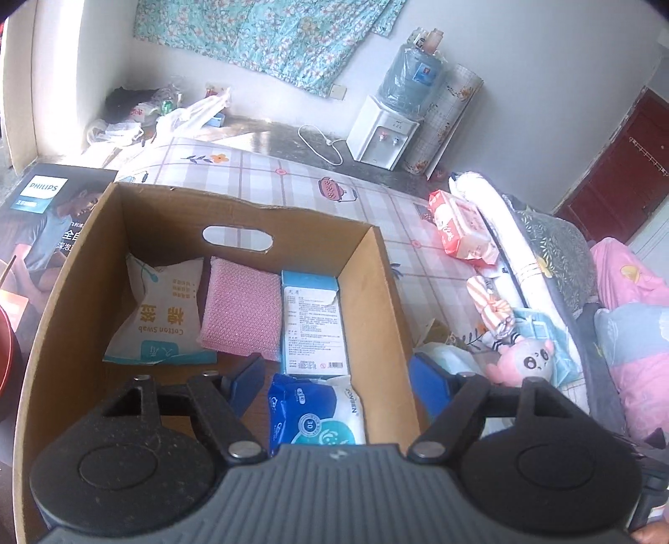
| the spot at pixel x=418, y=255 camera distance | 54cm |
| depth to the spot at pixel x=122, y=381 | 24cm |
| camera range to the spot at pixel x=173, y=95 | 126cm |
